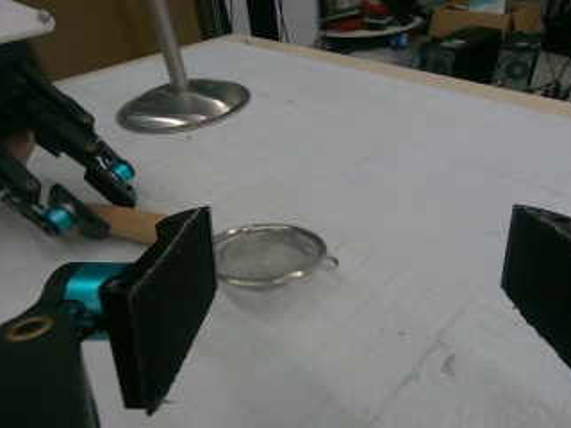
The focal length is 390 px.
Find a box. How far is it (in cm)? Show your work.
Position in the image: (452, 18)
Edges: (432, 18), (541, 18)
Apparent size = 541 - 432 = 109 px
True size ≈ 68.5 cm
Depth = focal length × true size / apparent size = 390 × 68.5 / 109 = 245.1 cm
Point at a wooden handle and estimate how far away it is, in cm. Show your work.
Position in the image: (131, 222)
Edges: (121, 237), (126, 209)
Apparent size = √((126 - 121)² + (237 - 209)²) = 28 px
True size ≈ 1.8 cm
Depth = focal length × true size / apparent size = 390 × 1.8 / 28 = 25.1 cm
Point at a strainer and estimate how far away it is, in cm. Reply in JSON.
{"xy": [268, 254], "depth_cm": 23.0}
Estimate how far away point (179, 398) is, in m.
0.167
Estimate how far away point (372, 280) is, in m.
0.213
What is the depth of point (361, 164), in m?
0.312
